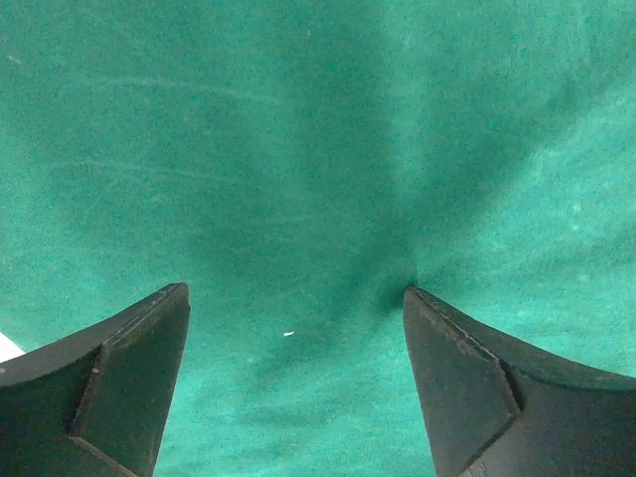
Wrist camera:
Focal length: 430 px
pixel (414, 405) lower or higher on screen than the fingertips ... lower
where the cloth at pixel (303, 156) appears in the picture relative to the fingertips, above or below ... above
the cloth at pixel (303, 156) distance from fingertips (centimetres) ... 4.8
